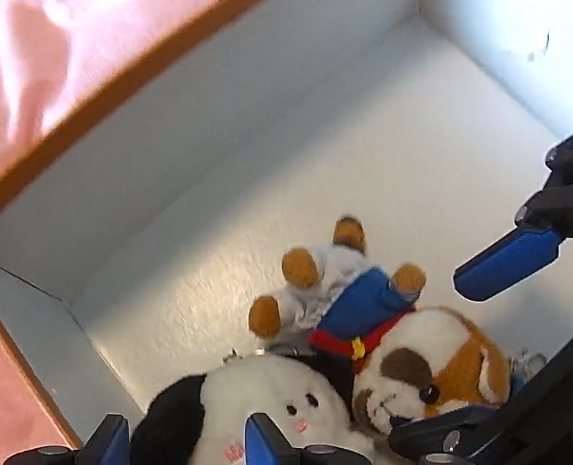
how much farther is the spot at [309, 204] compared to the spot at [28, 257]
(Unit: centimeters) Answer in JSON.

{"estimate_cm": 6.2}

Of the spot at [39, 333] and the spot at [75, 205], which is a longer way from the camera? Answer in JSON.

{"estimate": "spot at [75, 205]"}

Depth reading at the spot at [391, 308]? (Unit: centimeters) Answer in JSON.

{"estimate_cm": 22.5}

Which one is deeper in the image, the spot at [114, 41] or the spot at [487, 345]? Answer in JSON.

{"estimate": "spot at [114, 41]"}

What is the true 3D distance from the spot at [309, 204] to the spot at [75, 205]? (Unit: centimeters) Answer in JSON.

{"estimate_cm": 12.5}

